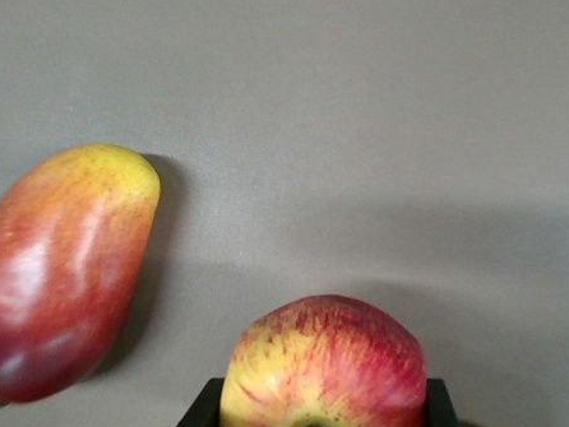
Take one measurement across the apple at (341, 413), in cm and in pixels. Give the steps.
Physical size ≈ 5.7 cm
Edges: (221, 413), (422, 413)
Apparent size = 422 - 221 = 201 px
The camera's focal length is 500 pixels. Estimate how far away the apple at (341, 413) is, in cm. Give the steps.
Distance from the camera = focal length × physical size / apparent size = 500 × 5.7 / 201 = 14.2 cm
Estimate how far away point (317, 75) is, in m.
0.247
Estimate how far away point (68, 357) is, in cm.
20.3
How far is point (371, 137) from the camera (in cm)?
24.8
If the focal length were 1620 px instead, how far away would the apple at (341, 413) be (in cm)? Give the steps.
Distance from the camera = focal length × physical size / apparent size = 1620 × 5.7 / 201 = 45.9 cm
